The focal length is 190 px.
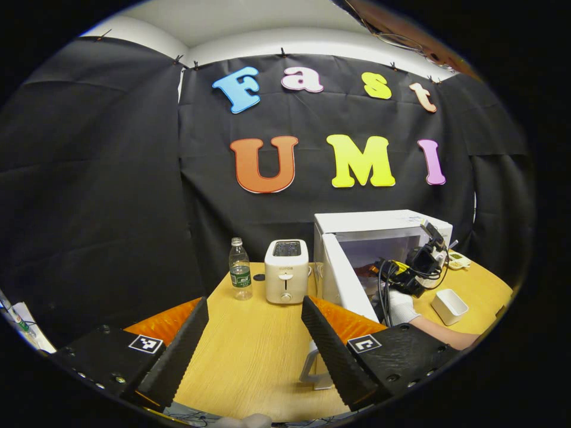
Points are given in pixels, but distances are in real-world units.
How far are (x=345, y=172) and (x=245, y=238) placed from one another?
1.880 ft

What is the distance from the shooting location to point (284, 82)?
751mm

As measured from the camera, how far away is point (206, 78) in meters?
0.697

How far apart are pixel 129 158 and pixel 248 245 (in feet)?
2.163

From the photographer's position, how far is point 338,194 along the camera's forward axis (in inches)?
33.26

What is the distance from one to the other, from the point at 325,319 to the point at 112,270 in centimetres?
74.1

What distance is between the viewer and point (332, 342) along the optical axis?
3.12 inches

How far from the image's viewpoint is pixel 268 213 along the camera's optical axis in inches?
32.39

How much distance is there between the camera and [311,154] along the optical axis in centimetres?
81.7

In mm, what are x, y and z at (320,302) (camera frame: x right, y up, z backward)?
(29, -76, -130)

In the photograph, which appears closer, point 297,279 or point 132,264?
point 297,279

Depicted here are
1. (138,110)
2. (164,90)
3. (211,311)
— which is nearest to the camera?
(211,311)

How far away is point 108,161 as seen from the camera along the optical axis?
1.391 feet

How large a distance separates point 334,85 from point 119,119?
1.019m

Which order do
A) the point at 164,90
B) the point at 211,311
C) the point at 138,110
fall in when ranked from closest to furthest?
the point at 211,311 < the point at 138,110 < the point at 164,90

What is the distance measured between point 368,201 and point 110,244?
1099 millimetres

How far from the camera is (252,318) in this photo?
40.8 centimetres

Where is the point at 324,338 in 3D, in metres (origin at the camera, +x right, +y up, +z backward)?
(0.027, -0.085, -0.090)

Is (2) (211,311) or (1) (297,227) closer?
(2) (211,311)

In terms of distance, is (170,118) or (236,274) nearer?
(236,274)

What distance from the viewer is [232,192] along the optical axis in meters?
0.793

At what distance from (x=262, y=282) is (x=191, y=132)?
780mm

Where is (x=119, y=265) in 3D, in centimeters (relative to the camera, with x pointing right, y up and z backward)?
(-59.6, -21.7, -46.9)
